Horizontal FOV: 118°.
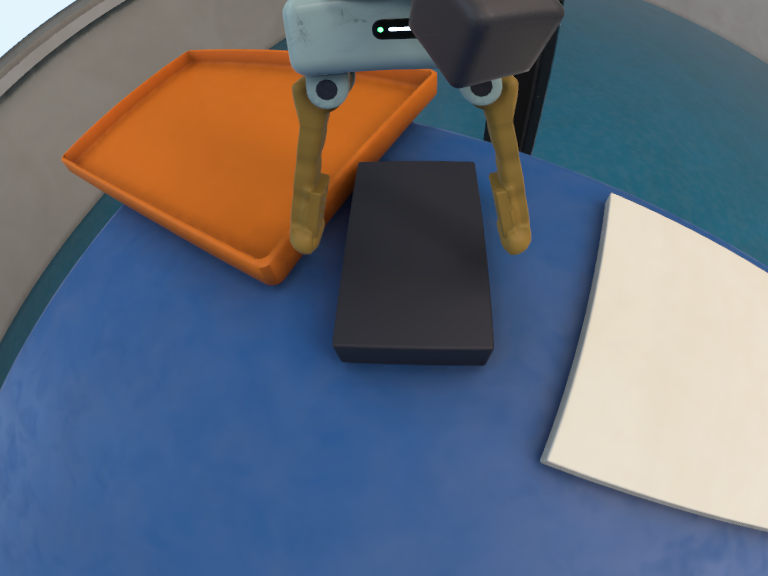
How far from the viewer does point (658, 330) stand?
20.2 cm

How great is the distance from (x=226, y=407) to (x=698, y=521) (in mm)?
324

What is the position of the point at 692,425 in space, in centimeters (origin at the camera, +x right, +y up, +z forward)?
(19.5, -8.7, 16.7)

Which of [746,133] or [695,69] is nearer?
[746,133]

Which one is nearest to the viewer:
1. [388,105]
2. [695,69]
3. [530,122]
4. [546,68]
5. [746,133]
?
[388,105]

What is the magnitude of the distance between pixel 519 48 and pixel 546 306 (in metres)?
0.201

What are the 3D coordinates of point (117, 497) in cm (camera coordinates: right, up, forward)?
(-18.8, -14.8, 18.7)

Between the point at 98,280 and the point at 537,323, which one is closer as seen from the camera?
the point at 537,323

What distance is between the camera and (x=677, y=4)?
275.2cm

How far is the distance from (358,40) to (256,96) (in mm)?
349

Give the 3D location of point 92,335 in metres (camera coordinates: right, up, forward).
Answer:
(-0.254, -0.041, 0.254)

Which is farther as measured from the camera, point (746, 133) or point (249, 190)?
point (746, 133)

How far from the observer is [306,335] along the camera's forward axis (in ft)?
0.788

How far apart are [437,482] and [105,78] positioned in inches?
86.77

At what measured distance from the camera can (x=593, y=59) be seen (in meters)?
1.933

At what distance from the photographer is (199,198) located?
0.312 meters

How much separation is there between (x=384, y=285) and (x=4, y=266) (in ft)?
6.933

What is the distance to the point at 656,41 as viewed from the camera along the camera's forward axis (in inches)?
87.63

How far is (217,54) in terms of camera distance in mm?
459

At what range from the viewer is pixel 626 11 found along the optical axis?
2.638m

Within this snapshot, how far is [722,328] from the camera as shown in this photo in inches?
7.66

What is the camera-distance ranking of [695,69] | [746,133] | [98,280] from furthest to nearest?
[695,69] > [746,133] > [98,280]

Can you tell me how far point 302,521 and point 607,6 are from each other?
15.379ft
